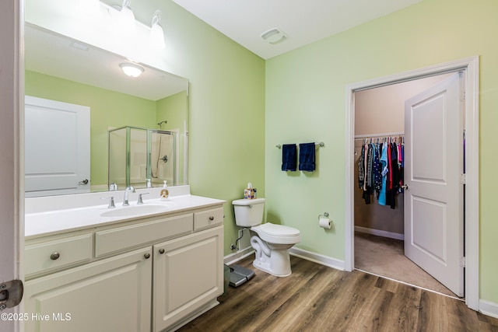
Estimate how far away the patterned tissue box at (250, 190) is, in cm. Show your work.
Opposite edges: (250, 182), (250, 199)
True size: about 20.8 cm
Size in the image = 199 - 182 = 17 px
Focal length: about 220 px
Distance from the camera = focal length * true size / size in the image = 220 * 20.8 / 17 = 269.2 cm
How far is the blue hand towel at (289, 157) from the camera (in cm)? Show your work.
Opposite edges: (289, 143), (289, 171)
True size: about 33.5 cm
Size in the image = 171 - 143 = 28 px
Distance from the camera = focal length * true size / size in the image = 220 * 33.5 / 28 = 263.2 cm
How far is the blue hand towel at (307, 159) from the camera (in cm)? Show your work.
Opposite edges: (307, 143), (307, 171)
True size: about 33.4 cm
Size in the image = 171 - 143 = 28 px
Distance from the camera = focal length * true size / size in the image = 220 * 33.4 / 28 = 262.4 cm
